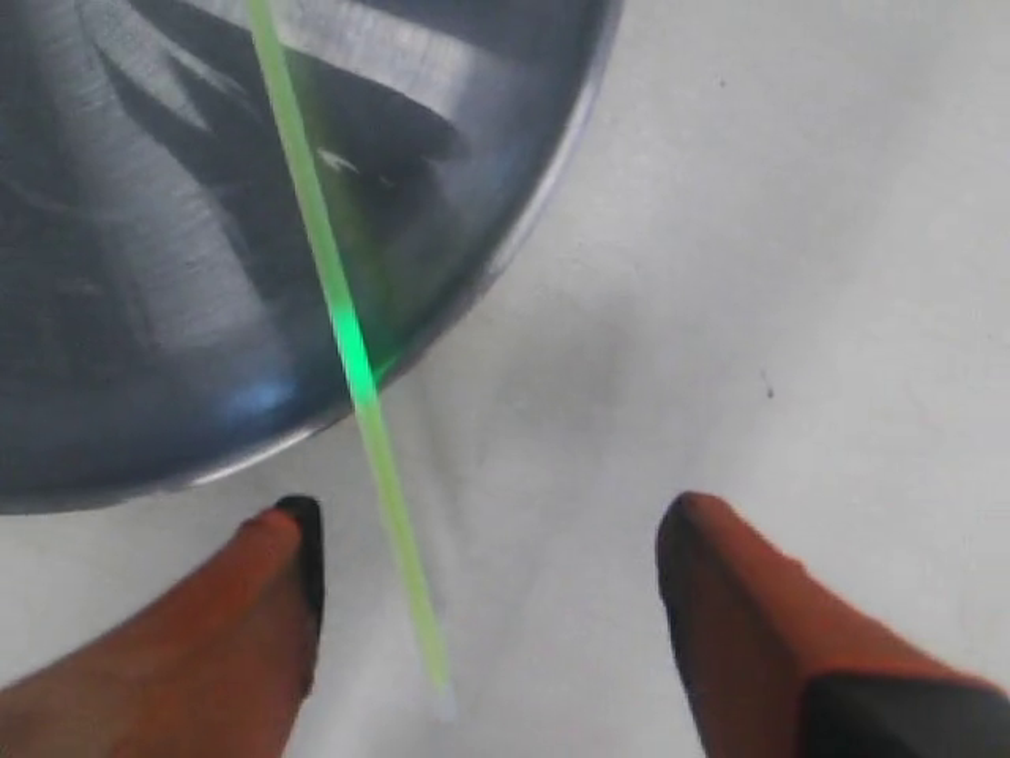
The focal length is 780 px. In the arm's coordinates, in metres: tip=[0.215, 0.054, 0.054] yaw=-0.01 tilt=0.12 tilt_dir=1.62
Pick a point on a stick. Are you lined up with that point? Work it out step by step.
Stick: at (340, 326)
Going straight down, the gripper lands at: (498, 425)
Error right in the image ≈ -0.034 m
Error up in the image ≈ 0.024 m
Image right, in the arm's axes = (cos(yaw), sin(yaw)) = (cos(-0.01), sin(-0.01)) = (1.000, -0.010)
Image up, in the arm's axes = (-sin(yaw), cos(yaw)) = (0.010, 1.000)
Move = error right * image right + error up * image up = -0.034 * (1.000, -0.010) + 0.024 * (0.010, 1.000) = (-0.034, 0.024) m
Goal = tip + move = (0.215, 0.054) + (-0.034, 0.024) = (0.181, 0.078) m
Distance to move = sqrt((-0.034)^2 + 0.024^2) = 0.042 m
Lined up (within 0.02 m)? 0.042 >= 0.02, so no
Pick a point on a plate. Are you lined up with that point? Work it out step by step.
Plate: at (142, 315)
Going straight down, the gripper lands at: (498, 425)
Error right in the image ≈ -0.077 m
Error up in the image ≈ 0.024 m
Image right, in the arm's axes = (cos(yaw), sin(yaw)) = (cos(-0.01), sin(-0.01)) = (1.000, -0.010)
Image up, in the arm's axes = (-sin(yaw), cos(yaw)) = (0.010, 1.000)
Move = error right * image right + error up * image up = -0.077 * (1.000, -0.010) + 0.024 * (0.010, 1.000) = (-0.077, 0.025) m
Goal = tip + move = (0.215, 0.054) + (-0.077, 0.025) = (0.138, 0.079) m
Distance to move = sqrt((-0.077)^2 + 0.025^2) = 0.081 m
Lined up (within 0.02 m)? 0.081 >= 0.02, so no
